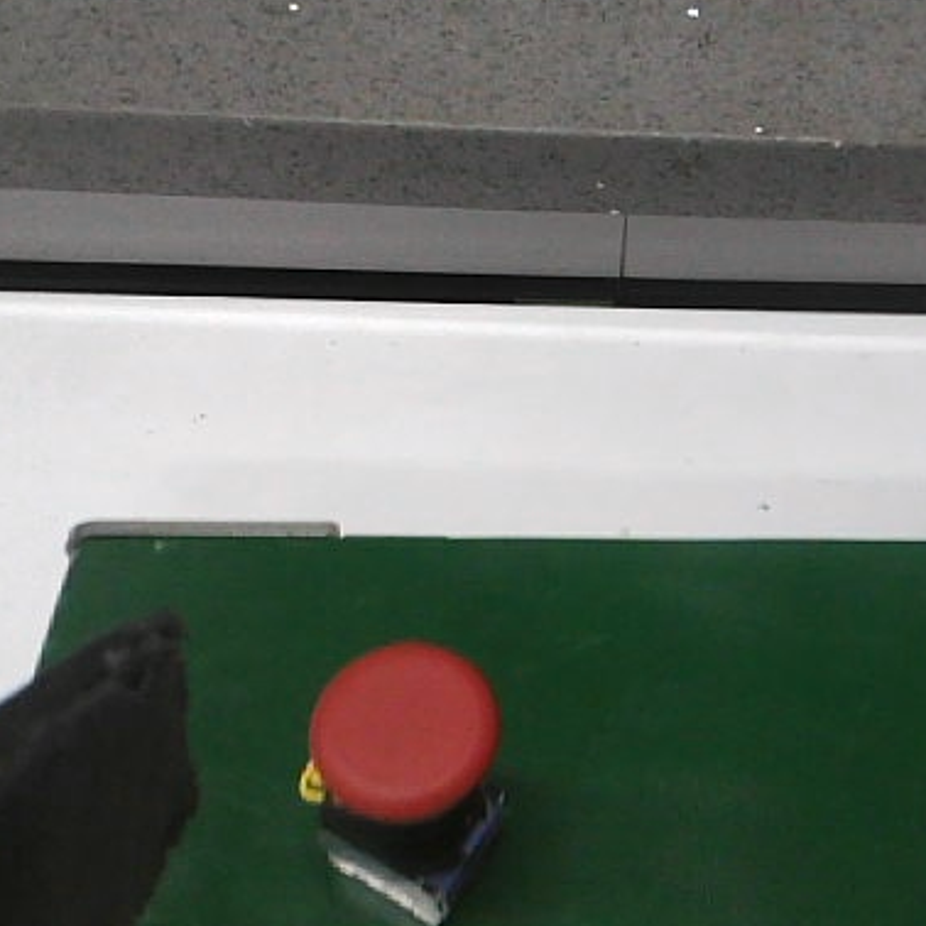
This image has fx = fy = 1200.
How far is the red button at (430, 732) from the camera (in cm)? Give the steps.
True span ≈ 4.0 cm
Endpoints: (312, 732), (498, 732)
Span in pixels = 498 - 312 = 186 px
Depth = focal length × true span / span in pixels = 1200 × 4.0 / 186 = 25.8 cm
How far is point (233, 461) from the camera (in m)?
0.456
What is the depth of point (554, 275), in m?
0.516
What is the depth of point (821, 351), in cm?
50.4
